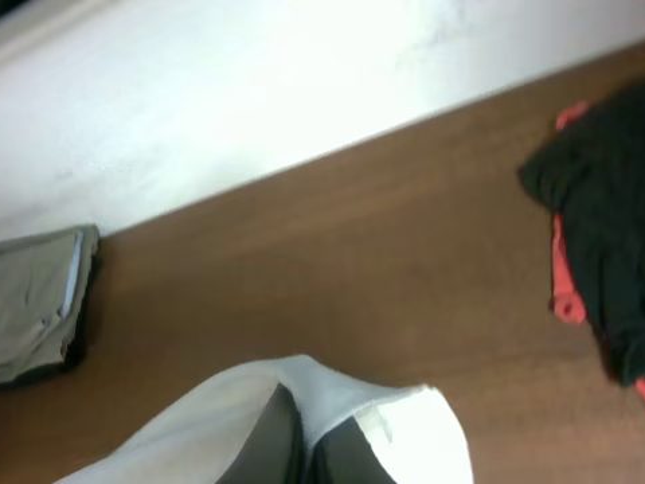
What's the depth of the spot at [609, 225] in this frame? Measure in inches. 20.4 in
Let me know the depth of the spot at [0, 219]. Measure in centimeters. 80.7 cm
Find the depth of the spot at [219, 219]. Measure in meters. 0.785 m
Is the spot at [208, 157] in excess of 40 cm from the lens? yes
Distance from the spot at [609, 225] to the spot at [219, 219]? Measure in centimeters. 58.6 cm
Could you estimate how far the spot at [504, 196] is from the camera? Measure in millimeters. 607 mm
